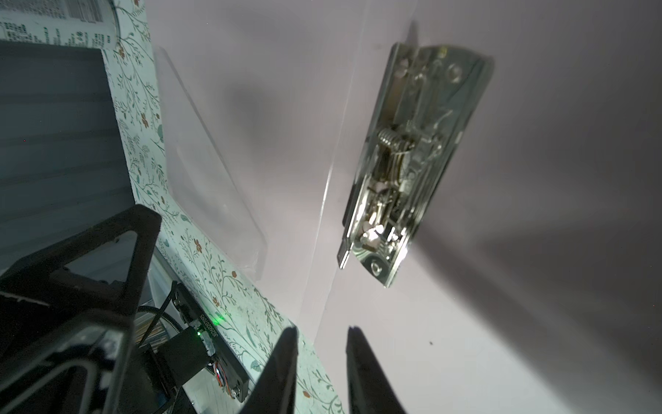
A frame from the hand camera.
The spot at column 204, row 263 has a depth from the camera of 0.321 m.
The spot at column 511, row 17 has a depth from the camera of 0.073 m.
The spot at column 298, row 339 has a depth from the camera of 0.222 m.
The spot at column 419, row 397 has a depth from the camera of 0.146 m.
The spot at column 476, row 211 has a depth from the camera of 0.098 m.
